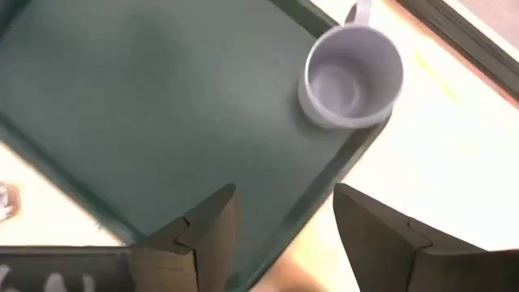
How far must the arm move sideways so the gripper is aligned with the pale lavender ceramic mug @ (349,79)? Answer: right: 3.7 in
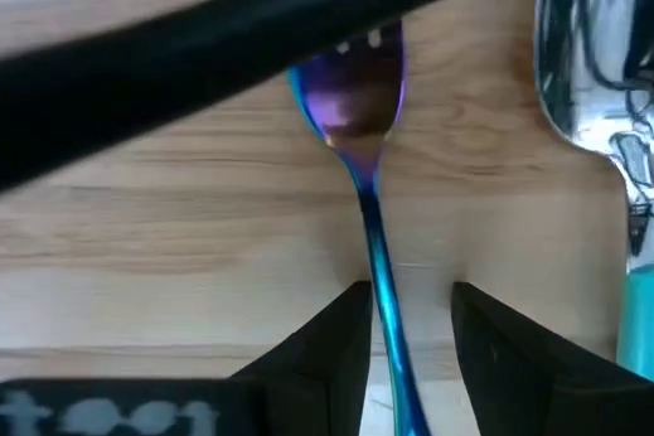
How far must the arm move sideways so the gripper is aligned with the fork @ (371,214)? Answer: left: 0.4 in
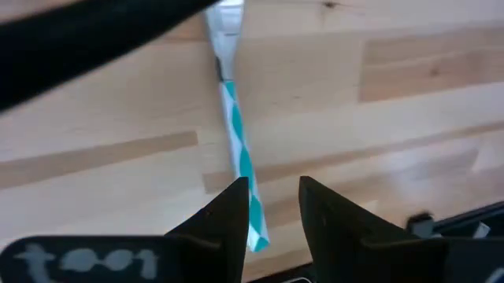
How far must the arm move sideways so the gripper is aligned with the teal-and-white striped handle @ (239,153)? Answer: left: 0.7 in
